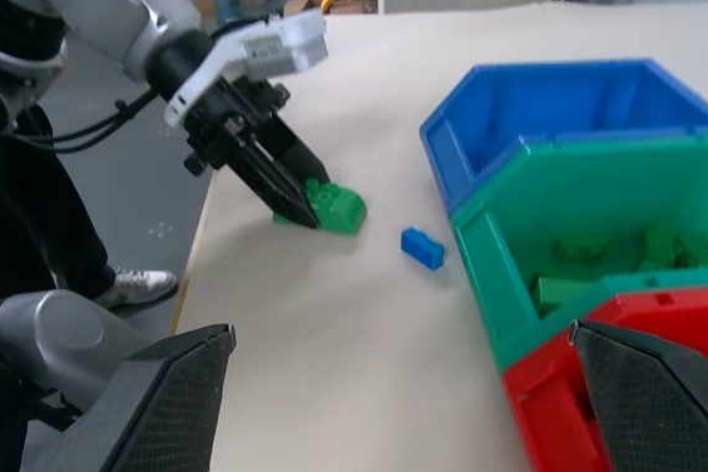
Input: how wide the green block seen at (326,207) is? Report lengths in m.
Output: 0.04 metres.
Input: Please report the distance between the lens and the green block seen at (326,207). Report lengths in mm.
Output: 344 millimetres.
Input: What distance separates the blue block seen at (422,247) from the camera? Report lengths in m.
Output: 0.32 metres.
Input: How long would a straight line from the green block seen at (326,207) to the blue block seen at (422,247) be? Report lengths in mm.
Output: 76 millimetres.
